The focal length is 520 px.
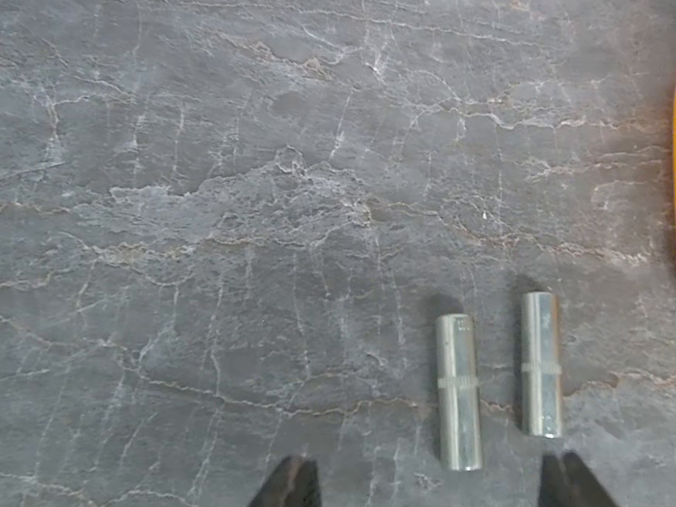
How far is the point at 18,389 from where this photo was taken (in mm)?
194

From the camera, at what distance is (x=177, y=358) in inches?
7.76

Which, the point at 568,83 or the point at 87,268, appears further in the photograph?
the point at 568,83

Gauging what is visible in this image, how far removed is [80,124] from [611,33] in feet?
0.81

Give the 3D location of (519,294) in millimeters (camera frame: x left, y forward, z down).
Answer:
(-74, 205, 16)

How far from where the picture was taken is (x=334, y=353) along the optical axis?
198 mm

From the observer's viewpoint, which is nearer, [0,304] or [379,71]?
[0,304]

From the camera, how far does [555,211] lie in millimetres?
214

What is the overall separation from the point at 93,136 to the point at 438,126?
0.452 ft

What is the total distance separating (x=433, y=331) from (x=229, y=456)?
0.260 feet

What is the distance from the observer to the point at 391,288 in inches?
8.03

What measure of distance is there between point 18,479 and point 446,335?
13.9cm

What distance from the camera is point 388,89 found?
0.23 m

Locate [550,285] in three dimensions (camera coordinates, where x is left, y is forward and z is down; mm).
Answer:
(-88, 206, 12)

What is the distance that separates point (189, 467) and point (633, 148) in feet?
0.71

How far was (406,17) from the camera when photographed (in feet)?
0.78

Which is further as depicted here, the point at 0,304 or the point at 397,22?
the point at 397,22

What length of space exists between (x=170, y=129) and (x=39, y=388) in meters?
0.09

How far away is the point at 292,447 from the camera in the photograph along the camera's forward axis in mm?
190

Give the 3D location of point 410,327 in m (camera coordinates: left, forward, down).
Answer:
(-0.029, 0.201, 0.026)

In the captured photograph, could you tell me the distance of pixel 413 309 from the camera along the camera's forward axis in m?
0.20
